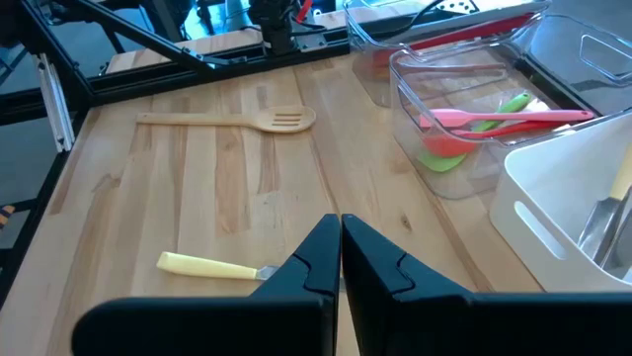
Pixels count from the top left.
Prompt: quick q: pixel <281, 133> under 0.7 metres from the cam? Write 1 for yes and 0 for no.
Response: 1

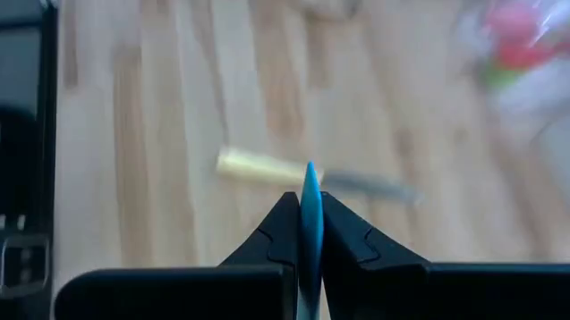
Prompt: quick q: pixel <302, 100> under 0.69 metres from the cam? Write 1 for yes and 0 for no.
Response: 1

